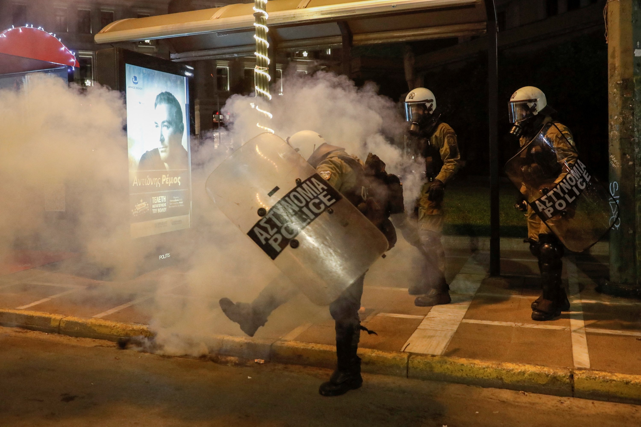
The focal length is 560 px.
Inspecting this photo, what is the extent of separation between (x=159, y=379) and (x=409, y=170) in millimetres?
3318

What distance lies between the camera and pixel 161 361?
4.21 m

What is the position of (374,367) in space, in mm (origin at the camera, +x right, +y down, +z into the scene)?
(387, 1095, 3961)

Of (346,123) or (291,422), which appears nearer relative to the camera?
(291,422)

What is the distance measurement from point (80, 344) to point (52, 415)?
1.58 meters

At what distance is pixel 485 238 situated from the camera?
27.0ft

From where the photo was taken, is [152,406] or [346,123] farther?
[346,123]

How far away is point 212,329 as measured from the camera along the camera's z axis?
15.2 ft

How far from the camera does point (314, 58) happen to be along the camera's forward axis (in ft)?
36.6

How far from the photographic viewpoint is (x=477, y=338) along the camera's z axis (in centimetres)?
429

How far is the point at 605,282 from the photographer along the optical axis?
552 cm

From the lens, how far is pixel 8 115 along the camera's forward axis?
842cm

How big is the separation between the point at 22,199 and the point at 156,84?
11.0ft

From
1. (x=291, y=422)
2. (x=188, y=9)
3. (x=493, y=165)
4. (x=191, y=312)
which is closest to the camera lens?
(x=291, y=422)

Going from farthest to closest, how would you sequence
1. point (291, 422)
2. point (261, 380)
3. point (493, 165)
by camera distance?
point (493, 165), point (261, 380), point (291, 422)

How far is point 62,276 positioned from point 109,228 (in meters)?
0.86

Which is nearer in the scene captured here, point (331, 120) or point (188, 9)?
point (331, 120)

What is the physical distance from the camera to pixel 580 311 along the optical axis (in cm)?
497

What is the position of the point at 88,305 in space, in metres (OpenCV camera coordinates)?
(-2.28, 0.91, 5.49)

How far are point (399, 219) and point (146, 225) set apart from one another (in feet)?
10.4

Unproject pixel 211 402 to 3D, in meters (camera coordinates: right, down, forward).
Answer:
(-0.67, 1.16, 3.42)

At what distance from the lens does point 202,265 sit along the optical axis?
21.9 ft

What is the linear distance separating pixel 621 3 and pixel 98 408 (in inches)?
222
